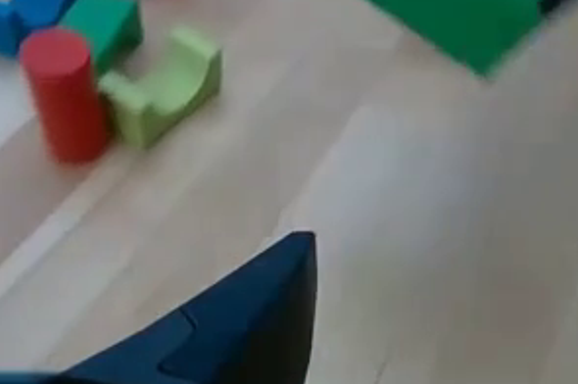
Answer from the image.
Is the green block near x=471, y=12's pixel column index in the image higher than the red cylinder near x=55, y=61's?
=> Yes.
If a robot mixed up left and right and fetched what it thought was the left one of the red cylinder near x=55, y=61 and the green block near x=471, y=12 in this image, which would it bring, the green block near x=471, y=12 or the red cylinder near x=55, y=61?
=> The green block.
